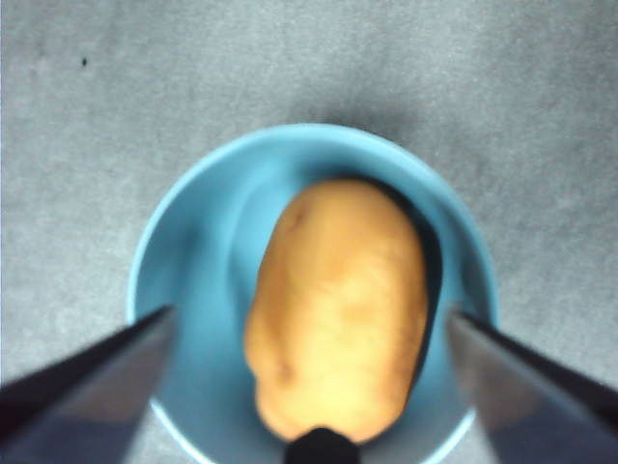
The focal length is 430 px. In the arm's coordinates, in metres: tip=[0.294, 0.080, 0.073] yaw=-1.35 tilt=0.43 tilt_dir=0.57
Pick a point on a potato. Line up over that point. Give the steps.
Potato: at (338, 309)
Where the gripper would land: (316, 314)
Gap right in the image ≈ 0.007 m
Gap up in the image ≈ 0.002 m
Image right, in the arm's axes = (cos(yaw), sin(yaw)) = (cos(-1.35), sin(-1.35)) = (0.219, -0.976)
Image up, in the arm's axes = (-sin(yaw), cos(yaw)) = (0.976, 0.219)
Move = gap right * image right + gap up * image up = 0.007 * (0.219, -0.976) + 0.002 * (0.976, 0.219) = (0.003, -0.006) m
Target = tip + move = (0.294, 0.080) + (0.003, -0.006) = (0.297, 0.074) m
Length of the move = sqrt(0.003^2 + (-0.006)^2) = 0.007 m
Lined up to begin with (within 0.02 m)? 0.007 < 0.02, so yes
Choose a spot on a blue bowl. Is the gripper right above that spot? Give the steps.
Blue bowl: at (193, 290)
Where the gripper would land: (316, 314)
Gap right in the image ≈ -0.056 m
Gap up in the image ≈ 0.001 m
Image right, in the arm's axes = (cos(yaw), sin(yaw)) = (cos(-1.35), sin(-1.35)) = (0.219, -0.976)
Image up, in the arm's axes = (-sin(yaw), cos(yaw)) = (0.976, 0.219)
Move = gap right * image right + gap up * image up = -0.056 * (0.219, -0.976) + 0.001 * (0.976, 0.219) = (-0.011, 0.055) m
Target = tip + move = (0.294, 0.080) + (-0.011, 0.055) = (0.283, 0.135) m
Length of the move = sqrt((-0.011)^2 + 0.055^2) = 0.056 m
Lined up (within 0.02 m)? 0.056 >= 0.02, so no
